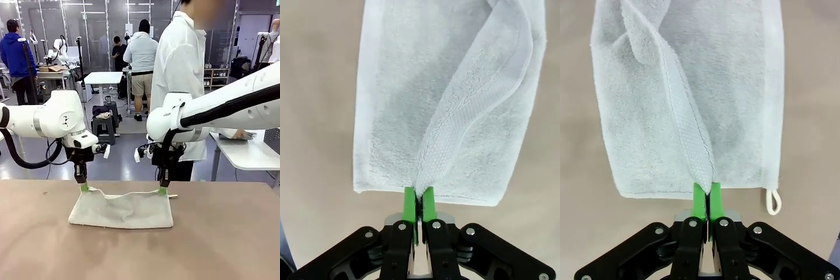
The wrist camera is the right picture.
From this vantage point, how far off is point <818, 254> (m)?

0.252 m.

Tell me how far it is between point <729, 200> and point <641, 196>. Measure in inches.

4.1 in.

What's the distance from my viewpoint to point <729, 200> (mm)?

234 mm.

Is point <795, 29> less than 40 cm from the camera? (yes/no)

Yes.

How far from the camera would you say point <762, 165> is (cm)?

21.8 cm.

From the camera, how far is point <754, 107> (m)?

0.201 m.

